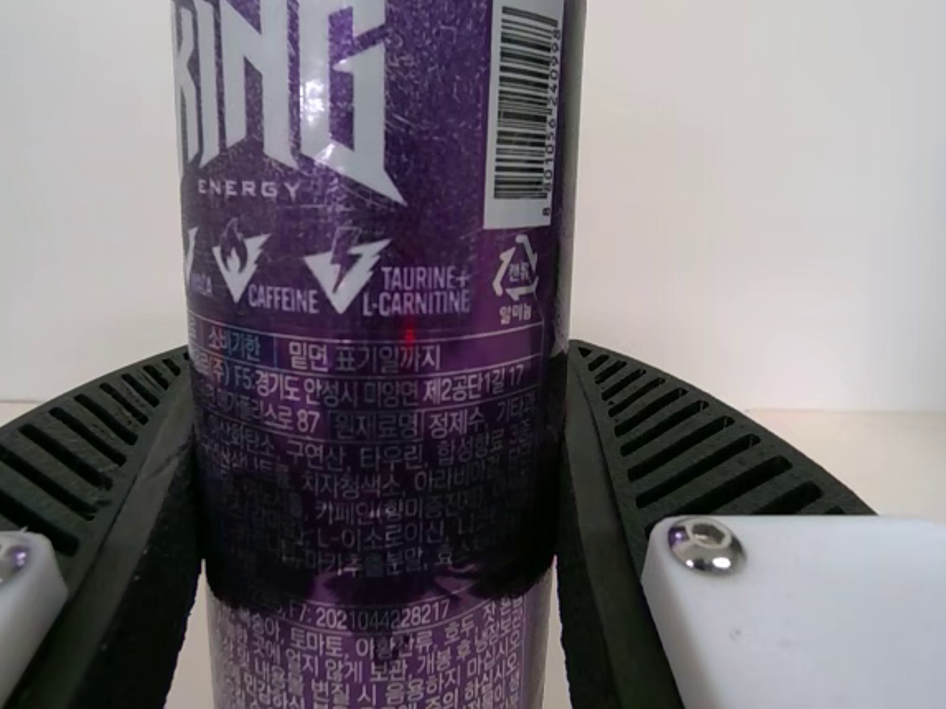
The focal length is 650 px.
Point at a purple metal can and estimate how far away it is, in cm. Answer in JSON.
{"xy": [378, 70], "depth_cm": 7.1}
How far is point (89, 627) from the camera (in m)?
0.07
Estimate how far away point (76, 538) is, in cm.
7.4
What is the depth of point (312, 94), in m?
0.07
